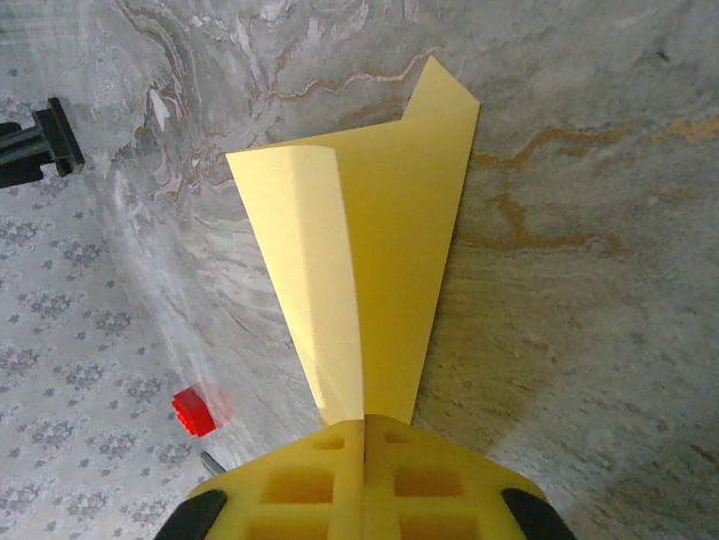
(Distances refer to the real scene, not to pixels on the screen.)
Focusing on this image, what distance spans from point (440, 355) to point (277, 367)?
0.418ft

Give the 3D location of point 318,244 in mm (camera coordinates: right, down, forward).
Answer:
(-10, -6, 110)

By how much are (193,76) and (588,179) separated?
0.150 meters

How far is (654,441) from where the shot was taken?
0.240 ft

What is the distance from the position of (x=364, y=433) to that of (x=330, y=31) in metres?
0.084

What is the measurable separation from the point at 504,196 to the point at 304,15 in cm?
6.4

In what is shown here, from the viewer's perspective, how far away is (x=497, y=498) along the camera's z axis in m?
0.060

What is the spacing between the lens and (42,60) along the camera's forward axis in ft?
1.480

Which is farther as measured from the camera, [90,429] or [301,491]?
[90,429]

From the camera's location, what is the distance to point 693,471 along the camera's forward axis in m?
0.070

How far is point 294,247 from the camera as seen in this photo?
12.6 cm

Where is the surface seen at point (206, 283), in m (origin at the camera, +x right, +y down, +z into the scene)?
(-0.091, 0.008, 0.264)

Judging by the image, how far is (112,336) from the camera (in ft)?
2.226

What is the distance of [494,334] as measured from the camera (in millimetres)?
93

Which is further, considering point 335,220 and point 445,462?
point 335,220

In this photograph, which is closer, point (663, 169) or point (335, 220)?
point (663, 169)

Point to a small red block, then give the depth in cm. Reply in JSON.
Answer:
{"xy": [196, 412], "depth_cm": 45.0}

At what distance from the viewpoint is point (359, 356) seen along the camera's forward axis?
109 millimetres
